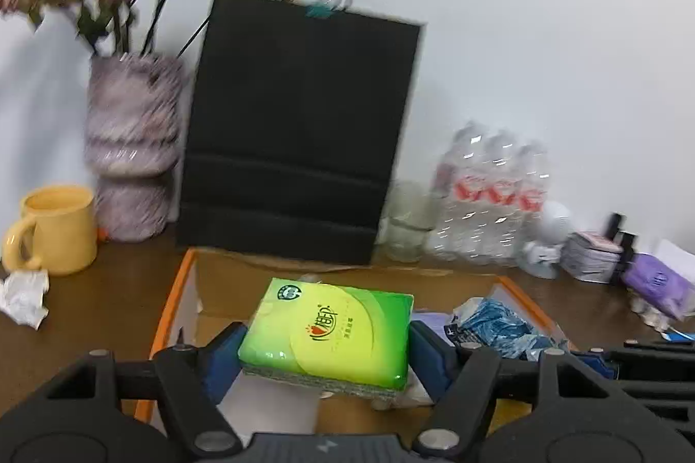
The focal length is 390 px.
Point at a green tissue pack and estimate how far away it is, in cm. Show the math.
Pixel: (330, 338)
Edge pixels: (248, 329), (407, 349)
Span in pixels = √((407 - 248)² + (349 - 329)²) = 160 px
True span ≈ 6.1 cm
Depth = focal length · true span / span in pixels = 390 · 6.1 / 160 = 14.9 cm
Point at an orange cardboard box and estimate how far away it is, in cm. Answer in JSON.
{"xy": [171, 302], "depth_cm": 25.4}
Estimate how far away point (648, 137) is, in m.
0.60
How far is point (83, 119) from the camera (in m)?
0.49
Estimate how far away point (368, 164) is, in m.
0.45
